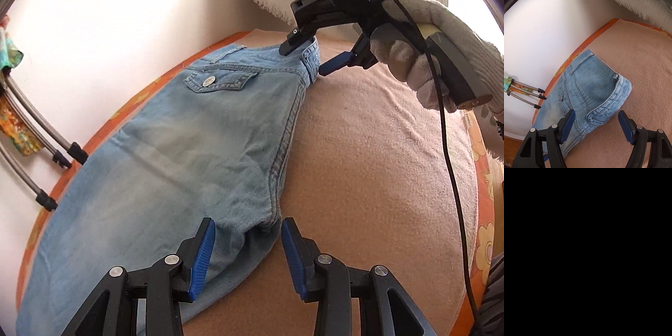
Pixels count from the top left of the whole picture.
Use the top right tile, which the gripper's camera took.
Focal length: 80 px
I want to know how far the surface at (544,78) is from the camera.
427 millimeters

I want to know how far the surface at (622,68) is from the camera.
171 millimeters

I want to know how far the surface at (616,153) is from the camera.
106 millimeters

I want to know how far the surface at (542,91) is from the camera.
461 millimeters

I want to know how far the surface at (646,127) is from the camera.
94 millimeters

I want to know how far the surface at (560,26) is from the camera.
265 millimeters

